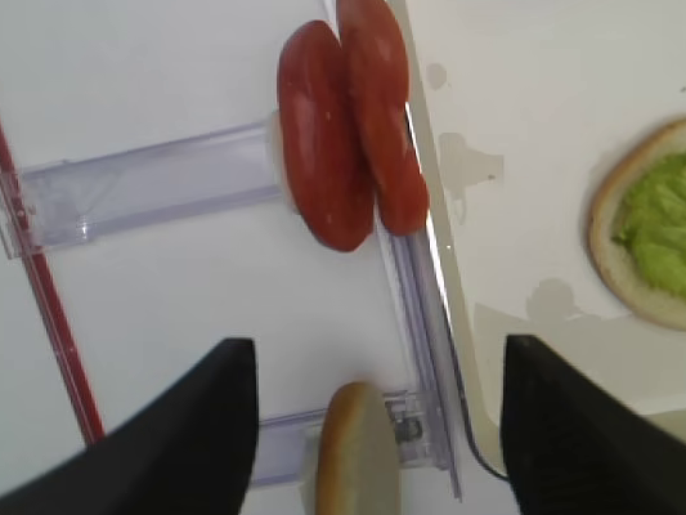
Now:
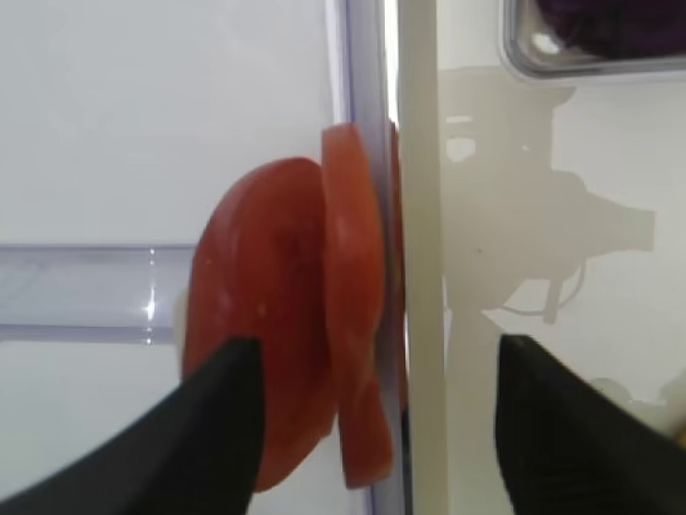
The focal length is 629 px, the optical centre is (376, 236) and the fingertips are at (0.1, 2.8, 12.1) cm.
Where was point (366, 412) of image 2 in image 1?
[408, 169]
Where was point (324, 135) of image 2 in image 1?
out of view
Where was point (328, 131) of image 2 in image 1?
out of view
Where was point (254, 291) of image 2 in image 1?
[323, 99]
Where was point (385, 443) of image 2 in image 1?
[423, 193]
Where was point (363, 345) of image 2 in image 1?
[401, 120]
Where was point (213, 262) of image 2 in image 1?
[292, 83]
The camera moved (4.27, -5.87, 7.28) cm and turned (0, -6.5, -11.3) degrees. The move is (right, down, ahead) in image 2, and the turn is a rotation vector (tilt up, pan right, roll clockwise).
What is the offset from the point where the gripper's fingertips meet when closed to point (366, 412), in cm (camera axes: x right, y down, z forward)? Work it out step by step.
Match in image 1: (408, 169)
Lens distortion: small
Without the rotation = (408, 169) rotated by (0, 6.5, 11.3) degrees = (493, 183)
Disparity in y = 183 - 412 = -229 px
Pixels from centre = 183 - 236 = -53 px
Depth = (focal length · move down - pixels from centre · move ahead) / disparity = (629 · (-5.87) - (-53) · 7.28) / (-229) = (-3692.23 - (-385.84)) / (-229) = -3306.39 / (-229) = 14.4 cm
Right of the camera = (x - centre x) · depth / focal length = (366 - 376) · 14.4 / 629 = -0.2 cm
Down from the camera = (y - centre y) · depth / focal length = (412 - 236) · 14.4 / 629 = 4.0 cm
From the fingertips = (right, down, depth) - fingertips = (-0.2, 4.0, 14.4) - (0.1, 2.8, 12.1) = (-0.3, 1.2, 2.3) cm
Between the fingers? no
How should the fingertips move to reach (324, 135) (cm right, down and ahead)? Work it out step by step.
Match in image 1: out of view, so can't triangulate
Depth by eye ≈ 14.9 cm
Right of the camera = (x - centre x) · depth / focal length = (324 - 376) · 14.9 / 629 = -1.2 cm
Down from the camera = (y - centre y) · depth / focal length = (135 - 236) · 14.9 / 629 = -2.4 cm
From the fingertips = (right, down, depth) - fingertips = (-1.2, -2.4, 14.9) - (0.1, 2.8, 12.1) = (-1.3, -5.2, 2.8) cm
Between the fingers? no
